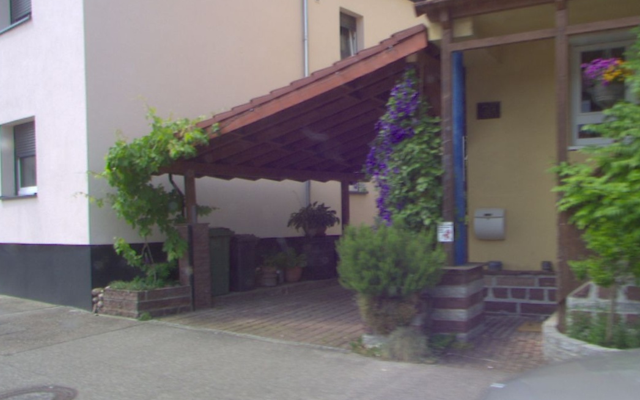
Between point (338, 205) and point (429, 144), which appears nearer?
point (429, 144)

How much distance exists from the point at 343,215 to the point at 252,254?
358 centimetres

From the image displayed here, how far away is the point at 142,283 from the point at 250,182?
10.9ft

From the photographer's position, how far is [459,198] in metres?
6.60

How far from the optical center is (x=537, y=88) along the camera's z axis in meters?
7.40

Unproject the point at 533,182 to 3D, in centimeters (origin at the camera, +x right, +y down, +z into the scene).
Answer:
(271, -21, 741)

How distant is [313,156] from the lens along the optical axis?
1031cm

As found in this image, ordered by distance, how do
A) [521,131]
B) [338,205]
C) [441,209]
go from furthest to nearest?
[338,205] → [521,131] → [441,209]

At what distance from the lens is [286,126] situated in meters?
8.77

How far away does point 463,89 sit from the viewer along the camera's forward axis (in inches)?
262

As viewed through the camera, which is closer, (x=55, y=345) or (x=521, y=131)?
(x=55, y=345)

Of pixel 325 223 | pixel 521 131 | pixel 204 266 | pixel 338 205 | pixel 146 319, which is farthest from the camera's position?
pixel 338 205

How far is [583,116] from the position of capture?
23.8 feet

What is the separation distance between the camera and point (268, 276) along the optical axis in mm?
10699

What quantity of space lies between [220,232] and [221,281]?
2.51 feet

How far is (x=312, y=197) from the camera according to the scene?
12675 mm

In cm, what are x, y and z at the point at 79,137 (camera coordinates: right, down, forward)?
(-358, -89, 940)

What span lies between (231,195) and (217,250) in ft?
5.50

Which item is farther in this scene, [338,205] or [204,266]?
[338,205]

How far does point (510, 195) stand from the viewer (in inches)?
298

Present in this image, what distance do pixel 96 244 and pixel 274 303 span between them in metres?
2.78

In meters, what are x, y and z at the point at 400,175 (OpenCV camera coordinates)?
(0.90, -0.27, 6.70)

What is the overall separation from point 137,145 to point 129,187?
582mm
